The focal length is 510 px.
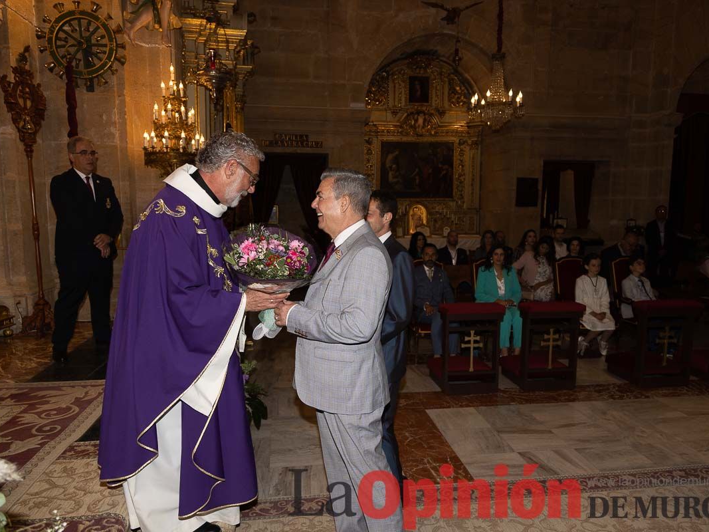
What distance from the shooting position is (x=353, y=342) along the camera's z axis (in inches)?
82.7

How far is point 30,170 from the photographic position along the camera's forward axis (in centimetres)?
674

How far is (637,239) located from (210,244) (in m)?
7.62

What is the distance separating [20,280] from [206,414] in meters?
5.80

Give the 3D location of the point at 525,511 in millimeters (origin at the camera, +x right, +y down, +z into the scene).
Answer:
(1030, 1476, 3093)

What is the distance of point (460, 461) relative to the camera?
3.73 m

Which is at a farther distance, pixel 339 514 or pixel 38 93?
pixel 38 93

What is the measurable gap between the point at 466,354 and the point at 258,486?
12.5ft

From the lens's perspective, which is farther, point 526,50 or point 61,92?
point 526,50

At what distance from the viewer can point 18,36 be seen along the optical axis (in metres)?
6.74

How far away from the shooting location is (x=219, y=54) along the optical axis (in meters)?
7.92

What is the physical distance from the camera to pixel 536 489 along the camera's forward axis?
10.9 ft

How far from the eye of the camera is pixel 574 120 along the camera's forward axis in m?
13.5

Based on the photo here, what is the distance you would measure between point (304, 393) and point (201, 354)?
53cm

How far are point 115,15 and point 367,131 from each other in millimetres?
8146

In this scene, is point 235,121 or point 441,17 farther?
point 441,17

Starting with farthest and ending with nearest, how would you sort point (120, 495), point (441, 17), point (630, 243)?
1. point (441, 17)
2. point (630, 243)
3. point (120, 495)

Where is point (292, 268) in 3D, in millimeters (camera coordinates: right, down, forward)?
(-290, 11, 2391)

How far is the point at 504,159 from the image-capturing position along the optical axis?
13732 millimetres

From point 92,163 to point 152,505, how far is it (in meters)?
4.38

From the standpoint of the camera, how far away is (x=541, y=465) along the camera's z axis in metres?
3.67

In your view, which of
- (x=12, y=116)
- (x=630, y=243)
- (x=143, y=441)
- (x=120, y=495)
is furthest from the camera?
(x=630, y=243)

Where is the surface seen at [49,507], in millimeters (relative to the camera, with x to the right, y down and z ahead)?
(-1780, 1410, 3019)
